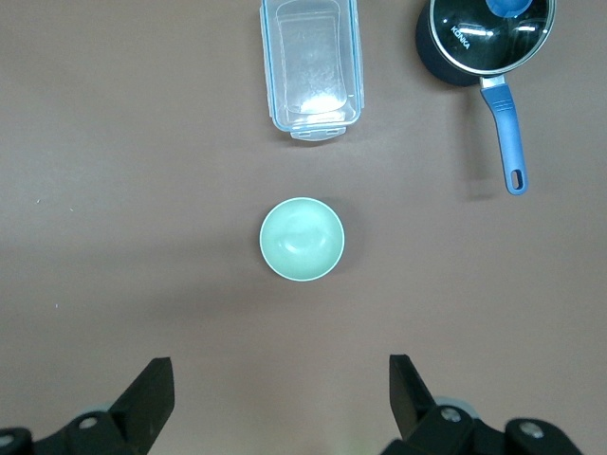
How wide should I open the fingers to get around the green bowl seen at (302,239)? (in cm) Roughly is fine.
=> That'd be about 14 cm.
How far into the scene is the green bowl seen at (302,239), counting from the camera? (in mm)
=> The green bowl seen at (302,239) sits about 622 mm away.
